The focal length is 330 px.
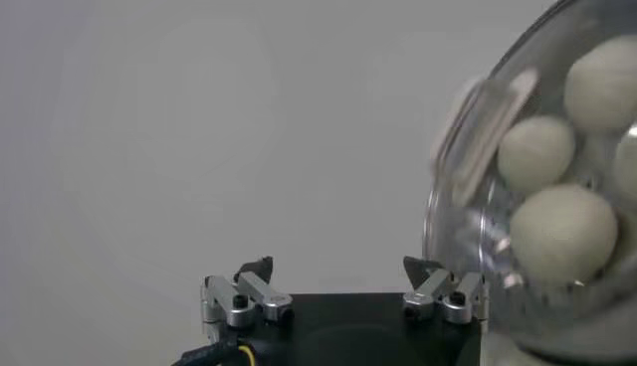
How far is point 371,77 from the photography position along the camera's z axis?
0.564 metres

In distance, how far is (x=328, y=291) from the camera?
2.005 feet

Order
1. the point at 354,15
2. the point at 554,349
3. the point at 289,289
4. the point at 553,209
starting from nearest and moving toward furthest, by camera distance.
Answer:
the point at 554,349
the point at 553,209
the point at 354,15
the point at 289,289

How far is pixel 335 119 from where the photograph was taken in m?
0.573

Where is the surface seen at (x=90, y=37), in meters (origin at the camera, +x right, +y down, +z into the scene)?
(-0.392, -0.252, 0.547)

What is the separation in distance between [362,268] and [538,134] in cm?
37.9

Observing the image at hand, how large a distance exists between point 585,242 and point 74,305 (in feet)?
2.556

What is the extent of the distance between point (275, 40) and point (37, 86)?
414mm

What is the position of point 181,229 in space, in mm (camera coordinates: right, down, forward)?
(-256, 79, 596)

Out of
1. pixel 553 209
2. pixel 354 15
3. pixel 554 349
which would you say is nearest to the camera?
pixel 554 349

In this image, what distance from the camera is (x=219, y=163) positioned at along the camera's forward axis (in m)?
0.581

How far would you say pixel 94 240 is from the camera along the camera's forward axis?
593 mm

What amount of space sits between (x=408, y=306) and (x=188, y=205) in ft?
1.700

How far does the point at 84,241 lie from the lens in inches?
23.25

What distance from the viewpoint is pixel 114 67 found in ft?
1.821

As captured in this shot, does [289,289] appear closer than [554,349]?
No

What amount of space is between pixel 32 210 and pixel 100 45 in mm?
318

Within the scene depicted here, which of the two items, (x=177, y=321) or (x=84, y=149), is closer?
(x=84, y=149)

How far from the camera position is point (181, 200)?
589 millimetres

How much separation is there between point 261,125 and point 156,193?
225 millimetres

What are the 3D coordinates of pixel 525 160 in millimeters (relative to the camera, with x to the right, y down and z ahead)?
(199, -25, 318)

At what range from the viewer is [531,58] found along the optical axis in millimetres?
340
